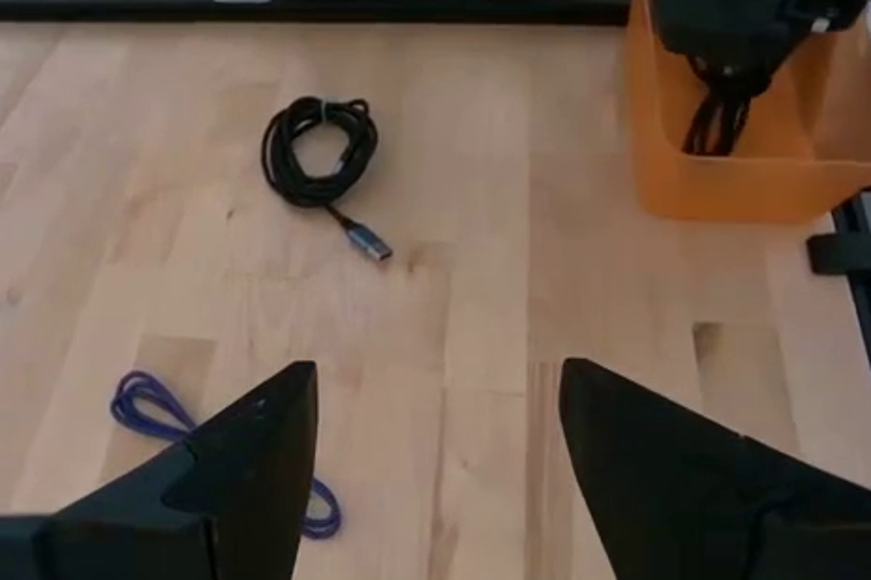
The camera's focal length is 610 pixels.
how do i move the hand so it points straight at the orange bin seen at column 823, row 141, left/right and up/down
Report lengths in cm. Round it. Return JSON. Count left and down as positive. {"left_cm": -27, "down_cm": -1}
